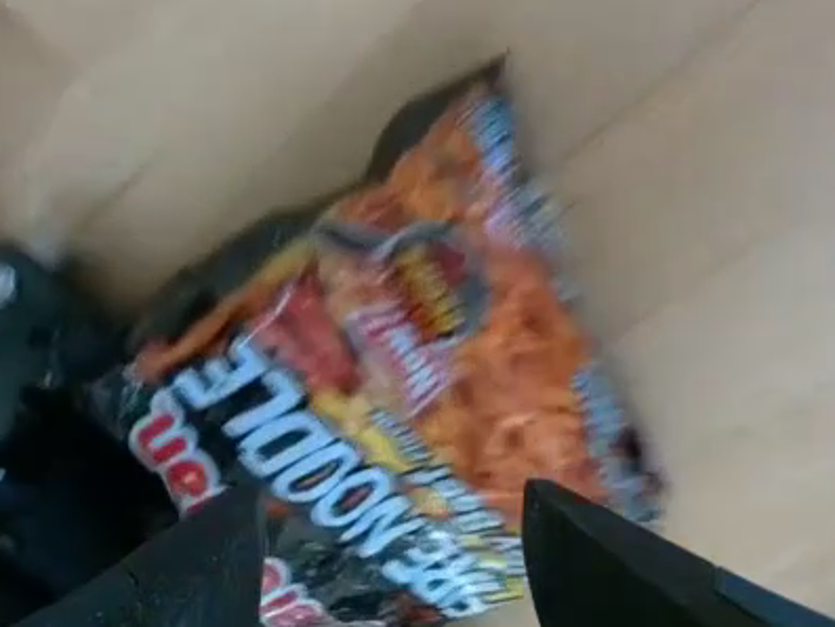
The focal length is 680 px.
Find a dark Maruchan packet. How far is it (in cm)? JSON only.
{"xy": [360, 377], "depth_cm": 13.9}
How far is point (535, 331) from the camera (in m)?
0.14
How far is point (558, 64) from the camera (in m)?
0.15
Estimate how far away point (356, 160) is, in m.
0.16
